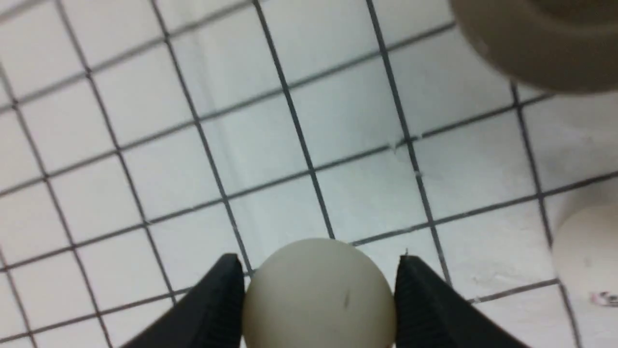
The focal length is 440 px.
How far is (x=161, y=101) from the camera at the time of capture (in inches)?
7.74

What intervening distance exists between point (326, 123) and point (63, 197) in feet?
0.446

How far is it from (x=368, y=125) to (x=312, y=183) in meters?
0.035

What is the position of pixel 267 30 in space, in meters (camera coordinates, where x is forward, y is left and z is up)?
(0.186, 0.019, 0.064)

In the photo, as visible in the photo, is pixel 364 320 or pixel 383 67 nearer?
pixel 364 320

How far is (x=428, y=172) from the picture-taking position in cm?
18.2

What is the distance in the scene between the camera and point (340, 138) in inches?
7.36

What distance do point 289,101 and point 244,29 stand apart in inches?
1.42

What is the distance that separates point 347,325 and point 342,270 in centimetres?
1.3

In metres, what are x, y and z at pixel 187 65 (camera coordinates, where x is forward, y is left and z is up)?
(0.192, 0.054, 0.050)

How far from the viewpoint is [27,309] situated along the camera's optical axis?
0.768 feet

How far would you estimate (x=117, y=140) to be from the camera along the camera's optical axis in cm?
20.4

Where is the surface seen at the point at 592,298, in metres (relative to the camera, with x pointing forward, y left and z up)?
(0.180, -0.116, -0.049)

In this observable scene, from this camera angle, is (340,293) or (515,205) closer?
(340,293)

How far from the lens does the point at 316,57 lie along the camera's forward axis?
182 mm

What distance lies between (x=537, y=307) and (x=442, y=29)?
12.3cm

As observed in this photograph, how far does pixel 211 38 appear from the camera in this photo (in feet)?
0.618

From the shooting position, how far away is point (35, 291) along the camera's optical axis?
23.1 centimetres

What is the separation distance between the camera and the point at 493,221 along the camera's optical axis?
7.13 inches

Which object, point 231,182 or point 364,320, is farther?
point 231,182

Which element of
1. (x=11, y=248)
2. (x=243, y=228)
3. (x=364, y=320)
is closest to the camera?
(x=364, y=320)

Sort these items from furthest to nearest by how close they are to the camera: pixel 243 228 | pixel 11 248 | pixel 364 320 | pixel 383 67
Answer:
1. pixel 11 248
2. pixel 243 228
3. pixel 383 67
4. pixel 364 320

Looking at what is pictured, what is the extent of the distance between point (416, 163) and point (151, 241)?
0.131m
